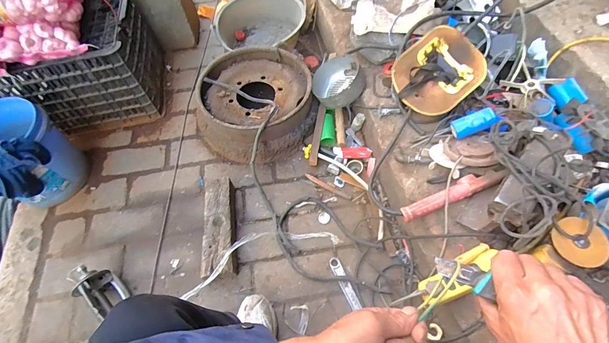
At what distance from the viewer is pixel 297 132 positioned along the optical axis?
1078 millimetres

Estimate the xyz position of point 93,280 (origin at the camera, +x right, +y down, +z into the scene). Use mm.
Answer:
(-575, 296, 847)

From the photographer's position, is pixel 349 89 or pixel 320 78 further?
pixel 320 78

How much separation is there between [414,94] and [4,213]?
4.742 feet

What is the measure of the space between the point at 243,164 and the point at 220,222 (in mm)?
262

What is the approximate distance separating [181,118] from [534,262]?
1.19 m

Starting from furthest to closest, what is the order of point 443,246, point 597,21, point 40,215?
point 40,215 → point 597,21 → point 443,246

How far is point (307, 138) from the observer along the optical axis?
1119mm

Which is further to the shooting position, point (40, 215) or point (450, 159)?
point (40, 215)

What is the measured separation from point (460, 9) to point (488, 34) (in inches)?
11.12

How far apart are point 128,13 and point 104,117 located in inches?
15.53

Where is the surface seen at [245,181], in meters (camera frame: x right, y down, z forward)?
(-0.203, 0.034, 1.077)

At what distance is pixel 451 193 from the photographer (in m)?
0.79

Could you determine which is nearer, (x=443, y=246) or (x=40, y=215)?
(x=443, y=246)

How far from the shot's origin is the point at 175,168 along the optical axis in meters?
1.11

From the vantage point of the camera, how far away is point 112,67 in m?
1.01

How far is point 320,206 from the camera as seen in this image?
100.3cm

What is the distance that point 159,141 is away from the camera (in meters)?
1.19

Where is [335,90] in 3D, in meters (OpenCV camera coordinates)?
(0.112, -0.301, 1.166)

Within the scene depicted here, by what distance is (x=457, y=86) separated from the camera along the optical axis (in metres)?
0.91

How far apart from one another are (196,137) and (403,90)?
0.75 m

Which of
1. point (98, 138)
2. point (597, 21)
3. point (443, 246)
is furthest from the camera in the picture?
point (98, 138)

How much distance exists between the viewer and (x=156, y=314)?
1.258 feet
